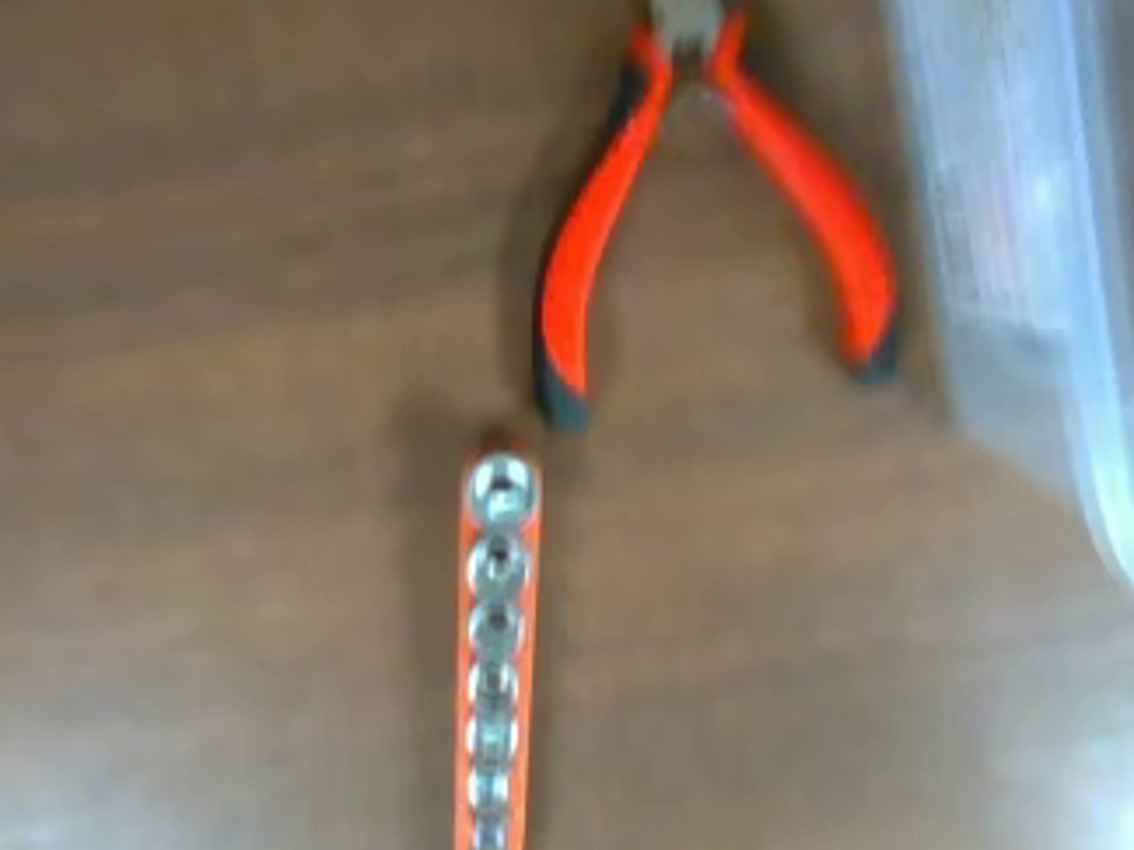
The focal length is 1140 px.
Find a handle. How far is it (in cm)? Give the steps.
Position in the image: (645, 89)
Endpoints: (546, 414), (643, 28)
Size in the image = √((643 - 546)² + (414 - 28)²) = 398 px
Actual size ≈ 8.3 cm
Distance = focal length · actual size / size in the image = 1140 · 8.3 / 398 = 23.8 cm
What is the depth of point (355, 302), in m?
0.26
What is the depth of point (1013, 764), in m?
0.28
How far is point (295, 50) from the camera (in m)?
0.24
